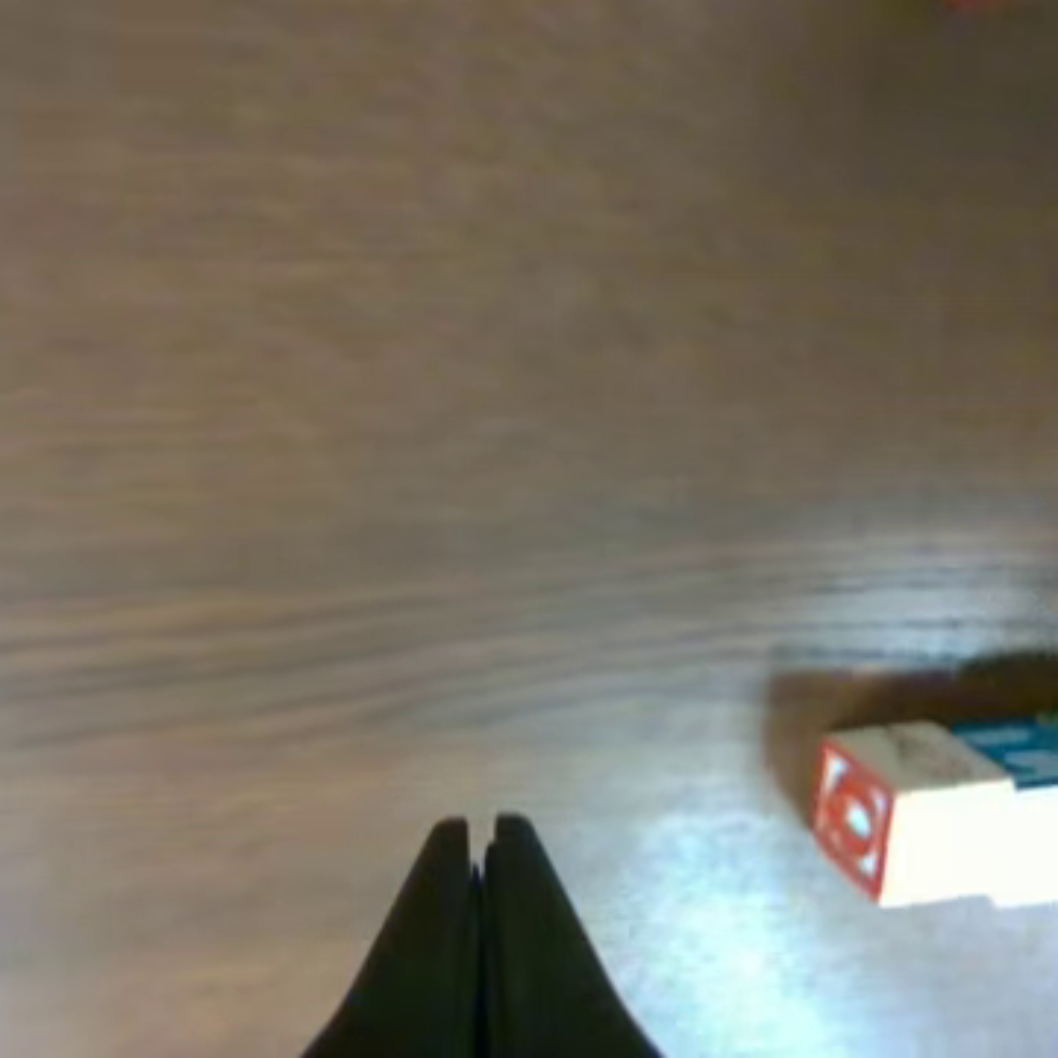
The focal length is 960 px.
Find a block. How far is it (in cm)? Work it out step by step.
Location: (915, 794)
Endpoints: (815, 815), (1000, 815)
Apparent size = 1000 - 815 = 185 px
Actual size ≈ 4.1 cm
Distance = focal length × actual size / apparent size = 960 × 4.1 / 185 = 21.3 cm
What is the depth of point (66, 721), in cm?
19.2
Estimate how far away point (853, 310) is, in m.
0.208
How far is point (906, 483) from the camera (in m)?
0.221
